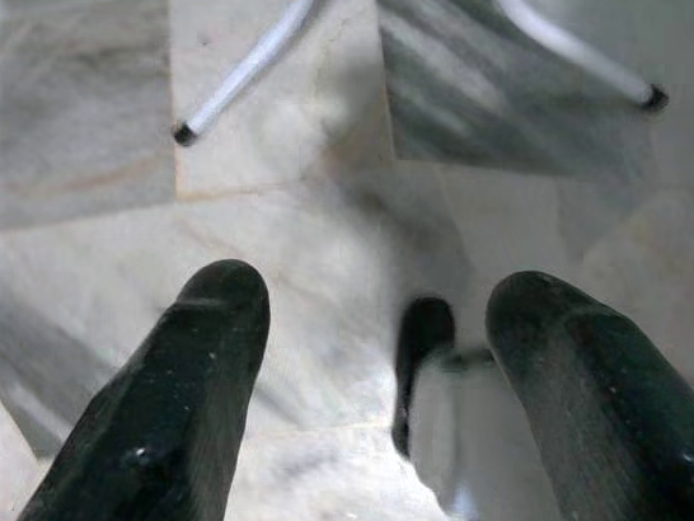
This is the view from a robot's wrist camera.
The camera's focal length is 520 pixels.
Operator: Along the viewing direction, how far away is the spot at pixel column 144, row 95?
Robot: 68.5 cm or so.
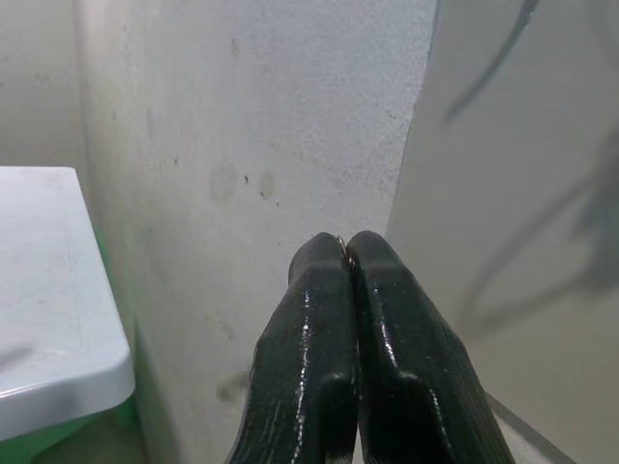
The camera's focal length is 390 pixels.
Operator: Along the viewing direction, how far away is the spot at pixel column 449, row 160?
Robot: 18.9 cm or so.
